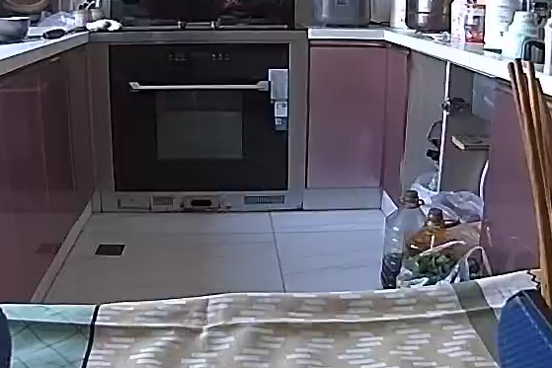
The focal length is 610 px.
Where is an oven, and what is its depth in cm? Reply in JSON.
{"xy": [201, 118], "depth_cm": 256.7}
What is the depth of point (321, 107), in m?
2.574
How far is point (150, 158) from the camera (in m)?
2.594
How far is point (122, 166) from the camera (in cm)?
258.9
